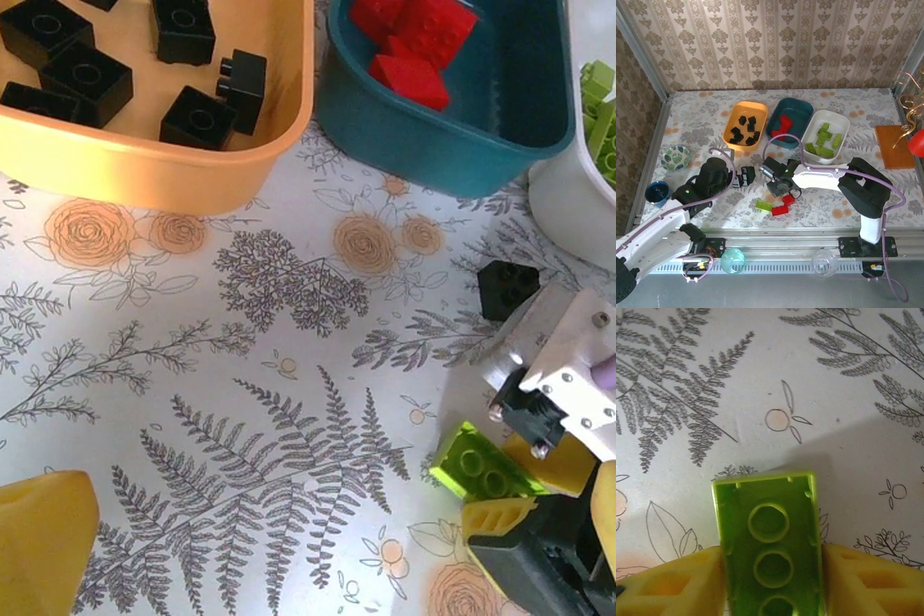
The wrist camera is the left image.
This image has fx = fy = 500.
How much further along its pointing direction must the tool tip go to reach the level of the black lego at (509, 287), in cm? I'd say 20.0 cm.
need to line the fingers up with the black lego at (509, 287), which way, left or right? Right for the black lego at (509, 287).
